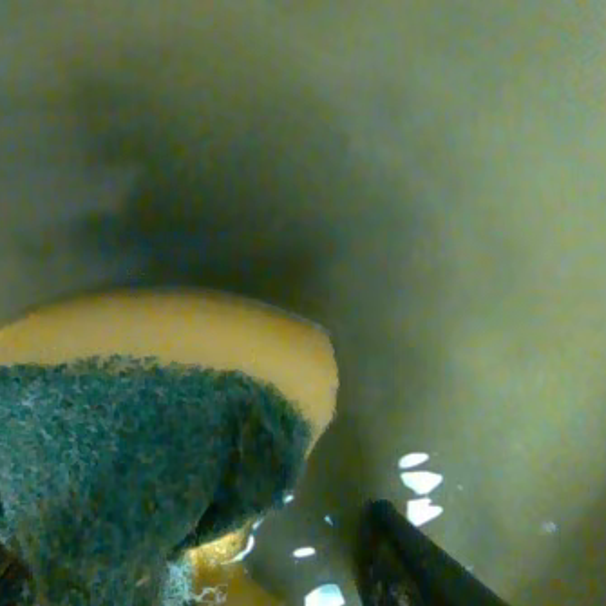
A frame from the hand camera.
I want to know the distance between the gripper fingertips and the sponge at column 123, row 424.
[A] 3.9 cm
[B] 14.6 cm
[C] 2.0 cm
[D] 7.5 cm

[A]

